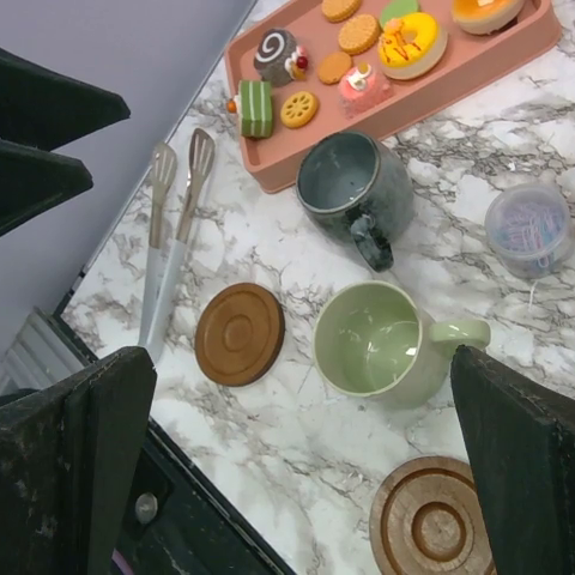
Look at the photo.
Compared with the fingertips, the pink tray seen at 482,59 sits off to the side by 15.7 cm to the right.
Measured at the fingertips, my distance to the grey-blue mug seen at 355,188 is 33.1 cm.
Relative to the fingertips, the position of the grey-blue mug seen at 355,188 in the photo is higher.
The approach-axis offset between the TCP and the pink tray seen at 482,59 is 38.5 cm.
